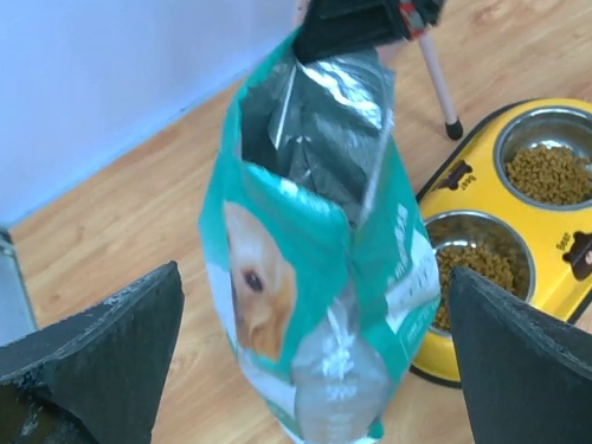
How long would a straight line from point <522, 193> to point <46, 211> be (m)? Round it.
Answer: 0.65
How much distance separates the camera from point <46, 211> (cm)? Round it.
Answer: 77
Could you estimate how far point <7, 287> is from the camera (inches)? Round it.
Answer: 30
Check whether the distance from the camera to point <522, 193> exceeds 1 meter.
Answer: Nope.
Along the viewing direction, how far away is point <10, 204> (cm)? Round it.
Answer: 77
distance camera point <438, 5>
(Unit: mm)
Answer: 259
